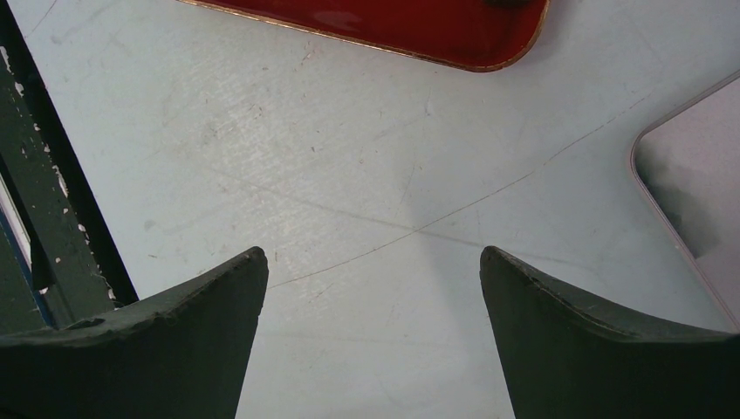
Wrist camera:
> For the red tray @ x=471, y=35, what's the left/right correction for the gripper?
Right 58 millimeters.
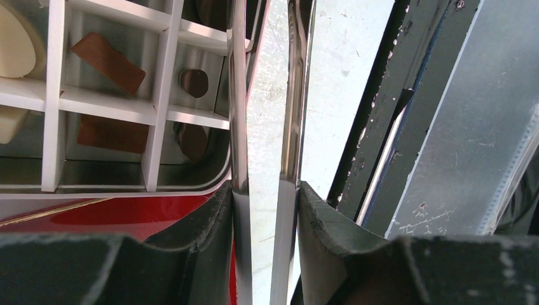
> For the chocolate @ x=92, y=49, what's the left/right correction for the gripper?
Left 91 millimeters.
